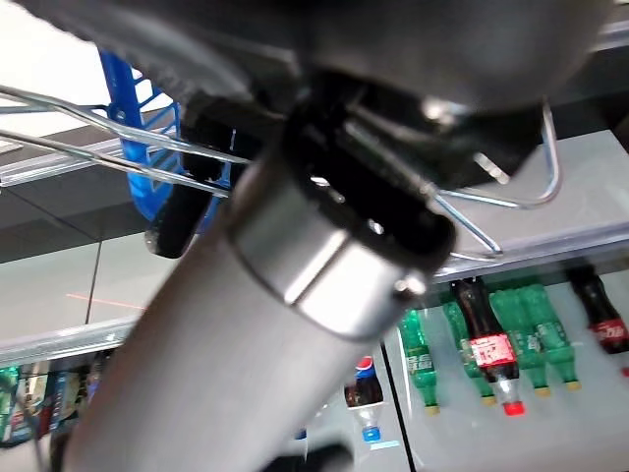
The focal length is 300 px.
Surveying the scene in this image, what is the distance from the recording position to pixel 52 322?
0.838 metres

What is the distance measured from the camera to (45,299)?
34.40 inches

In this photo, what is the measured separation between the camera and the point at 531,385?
62.1cm

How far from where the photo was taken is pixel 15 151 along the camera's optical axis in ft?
2.398

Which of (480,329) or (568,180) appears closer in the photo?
(480,329)

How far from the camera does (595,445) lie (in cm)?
55.8

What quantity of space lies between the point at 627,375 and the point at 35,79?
1378mm

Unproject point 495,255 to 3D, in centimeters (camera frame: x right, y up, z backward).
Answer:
(29.0, -1.1, -47.8)

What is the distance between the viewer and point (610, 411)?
575 millimetres

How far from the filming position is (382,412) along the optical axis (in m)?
0.658

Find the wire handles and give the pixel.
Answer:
[118, 132]

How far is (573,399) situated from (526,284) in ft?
0.832

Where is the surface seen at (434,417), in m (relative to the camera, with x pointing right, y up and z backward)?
(0.254, -0.367, -0.634)

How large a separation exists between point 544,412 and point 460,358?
0.607 ft

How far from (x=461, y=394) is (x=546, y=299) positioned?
0.279m

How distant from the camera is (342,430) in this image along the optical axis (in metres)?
0.657

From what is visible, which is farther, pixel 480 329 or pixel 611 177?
pixel 611 177
